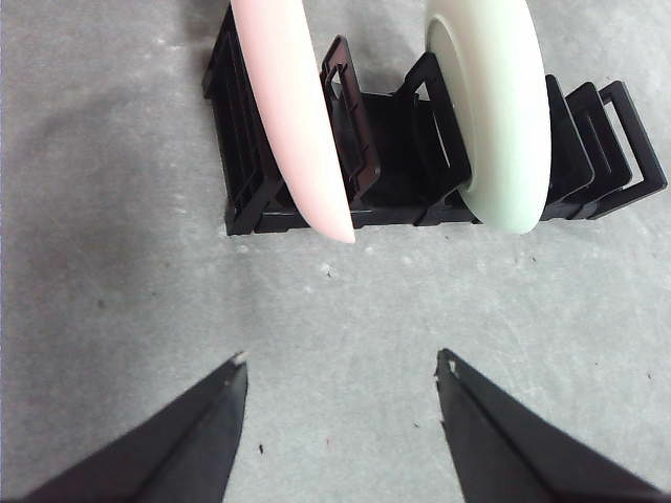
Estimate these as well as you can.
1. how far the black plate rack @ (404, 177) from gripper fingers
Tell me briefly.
Something like 11.3 inches.
